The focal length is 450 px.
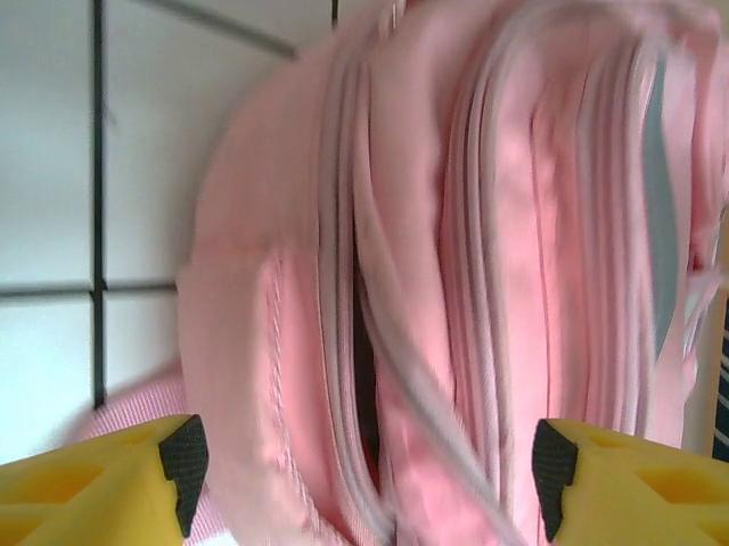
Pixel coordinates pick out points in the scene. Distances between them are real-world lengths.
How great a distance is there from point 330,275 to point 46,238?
3.45 inches

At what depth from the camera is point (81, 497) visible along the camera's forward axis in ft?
0.198

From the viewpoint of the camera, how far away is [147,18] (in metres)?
0.150

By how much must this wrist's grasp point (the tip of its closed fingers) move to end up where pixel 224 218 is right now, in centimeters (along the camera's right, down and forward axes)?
(-4.8, -5.4, 6.0)

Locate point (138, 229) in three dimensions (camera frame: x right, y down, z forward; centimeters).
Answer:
(-7.7, -1.6, 15.4)

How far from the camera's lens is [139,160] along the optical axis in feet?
0.501

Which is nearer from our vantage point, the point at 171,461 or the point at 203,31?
the point at 171,461

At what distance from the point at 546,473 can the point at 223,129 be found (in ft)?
0.514

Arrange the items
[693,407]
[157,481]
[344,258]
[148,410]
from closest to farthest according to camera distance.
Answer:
[157,481], [344,258], [148,410], [693,407]

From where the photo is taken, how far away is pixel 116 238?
14.9 cm

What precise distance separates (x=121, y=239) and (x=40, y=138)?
0.121 ft

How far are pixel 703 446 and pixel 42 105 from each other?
0.753 m

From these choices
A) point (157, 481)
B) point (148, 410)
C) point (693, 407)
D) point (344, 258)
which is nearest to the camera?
point (157, 481)

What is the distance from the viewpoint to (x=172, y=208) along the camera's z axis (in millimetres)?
162

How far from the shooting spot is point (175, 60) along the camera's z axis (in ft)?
0.519

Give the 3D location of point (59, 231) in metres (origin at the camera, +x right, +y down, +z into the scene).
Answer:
(-0.093, -0.014, 0.137)

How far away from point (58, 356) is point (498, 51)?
163mm

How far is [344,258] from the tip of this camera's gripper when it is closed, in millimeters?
53

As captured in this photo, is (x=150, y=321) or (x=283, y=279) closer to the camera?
(x=283, y=279)

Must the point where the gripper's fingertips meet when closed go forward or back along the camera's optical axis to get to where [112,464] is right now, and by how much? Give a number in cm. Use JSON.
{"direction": "back", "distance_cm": 2.4}

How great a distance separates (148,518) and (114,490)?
0.012 m

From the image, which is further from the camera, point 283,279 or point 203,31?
point 203,31

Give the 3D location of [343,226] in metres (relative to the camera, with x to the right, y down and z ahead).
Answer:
(-0.005, -0.014, 0.129)

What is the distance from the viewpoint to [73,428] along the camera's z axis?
0.144m

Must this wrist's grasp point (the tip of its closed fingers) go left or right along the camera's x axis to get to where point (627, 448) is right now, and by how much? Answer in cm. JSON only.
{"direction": "right", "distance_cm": 4.3}

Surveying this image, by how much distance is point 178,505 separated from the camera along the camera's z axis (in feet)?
0.269

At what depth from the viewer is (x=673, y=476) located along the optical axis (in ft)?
0.232
